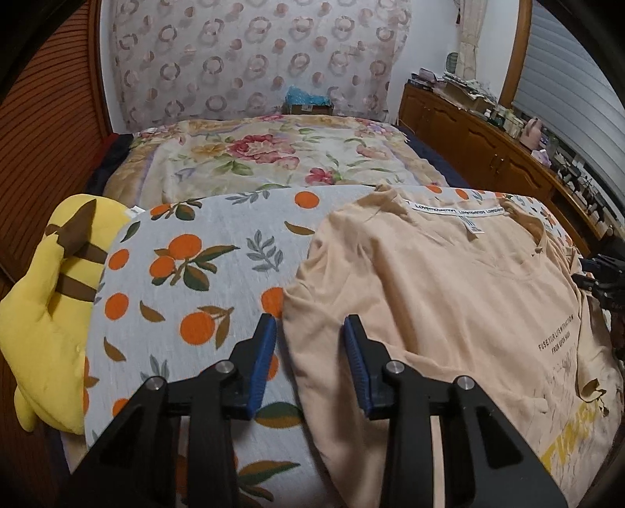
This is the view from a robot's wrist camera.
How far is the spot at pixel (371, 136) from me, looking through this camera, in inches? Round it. 41 inches
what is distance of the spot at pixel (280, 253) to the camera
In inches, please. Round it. 6 inches
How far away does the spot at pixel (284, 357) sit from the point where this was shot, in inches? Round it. 5 inches
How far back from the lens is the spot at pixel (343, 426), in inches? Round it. 4 inches
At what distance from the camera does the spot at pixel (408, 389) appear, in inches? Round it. 3 inches
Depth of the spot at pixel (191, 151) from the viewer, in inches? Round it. 31 inches
